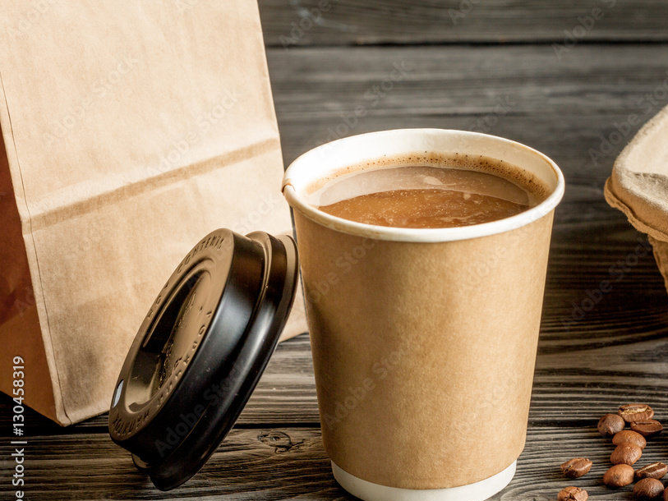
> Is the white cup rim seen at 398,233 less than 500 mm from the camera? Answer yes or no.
Yes.
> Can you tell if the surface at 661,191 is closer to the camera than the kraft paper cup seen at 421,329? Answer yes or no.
No.
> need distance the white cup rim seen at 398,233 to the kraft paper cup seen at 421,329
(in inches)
Straight line: 1.2 in.
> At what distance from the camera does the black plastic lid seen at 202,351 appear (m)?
I'd estimate 0.330 m.
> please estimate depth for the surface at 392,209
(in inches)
Estimated at 13.7 in.
